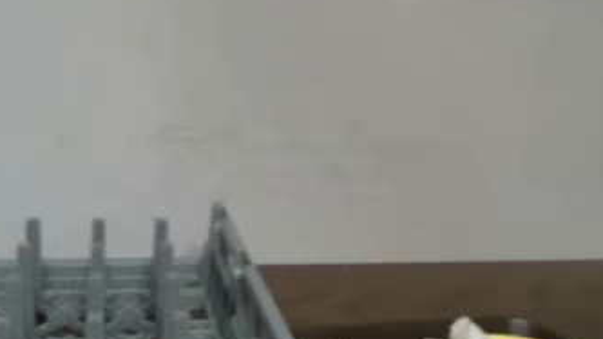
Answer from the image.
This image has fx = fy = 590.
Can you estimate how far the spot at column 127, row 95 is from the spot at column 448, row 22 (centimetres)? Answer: 35.1 cm
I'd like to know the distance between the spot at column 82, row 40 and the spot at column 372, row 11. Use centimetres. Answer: 29.3 cm
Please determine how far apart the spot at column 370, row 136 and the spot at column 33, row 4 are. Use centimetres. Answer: 36.5 cm
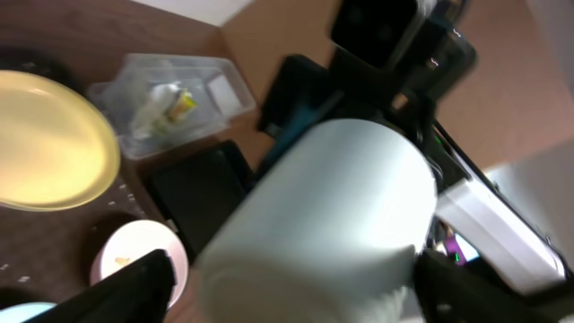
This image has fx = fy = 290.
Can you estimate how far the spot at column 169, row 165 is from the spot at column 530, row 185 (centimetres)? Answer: 145.6 cm
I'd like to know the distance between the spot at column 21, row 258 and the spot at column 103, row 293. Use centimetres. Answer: 34.7 cm
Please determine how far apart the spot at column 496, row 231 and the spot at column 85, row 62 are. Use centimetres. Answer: 61.8 cm
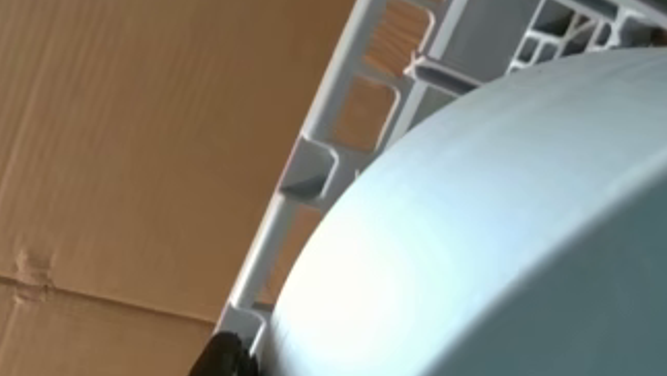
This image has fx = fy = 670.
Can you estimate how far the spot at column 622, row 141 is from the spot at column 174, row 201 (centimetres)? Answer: 49.2 cm
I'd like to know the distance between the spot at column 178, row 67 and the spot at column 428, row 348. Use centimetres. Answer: 45.6 cm
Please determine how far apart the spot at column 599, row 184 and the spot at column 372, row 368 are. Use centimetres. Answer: 2.7 cm
